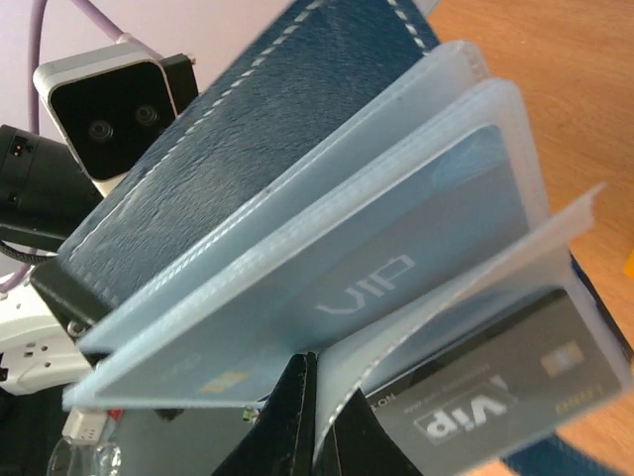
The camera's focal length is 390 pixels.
Give the depth of the spot at pixel (x=597, y=125) relative to the camera. Give it in millimetres. Say it as you would aloud.
Four hundred three millimetres.
dist the spot at pixel (x=157, y=114) to the spot at pixel (x=130, y=439)? Give it in millimetres. Say it as you would aloud.
Seven hundred sixty-four millimetres.
Estimate the distance between the camera and the spot at pixel (x=358, y=79). Give it in millimetres. Say it as you would aloud.
Eighty-five millimetres.
How far from the camera would you say the spot at pixel (x=585, y=58) is? Give it in millimetres. Say it as you would aloud.
Four hundred thirty-six millimetres.
the depth at the spot at pixel (x=631, y=103)? Give it in millimetres. Say it as you would aloud.
Three hundred ninety-one millimetres.
Report the depth value at the spot at pixel (x=276, y=109). Give it in millimetres. Say it as you would aloud.
Eighty-six millimetres.
Estimate how far from the lens the spot at pixel (x=157, y=114) is. Give it in millimetres. Say it as you would aloud.
One hundred sixty-one millimetres.
Check: the spot at pixel (x=130, y=439) nearer than 1000 millimetres to camera?
Yes.
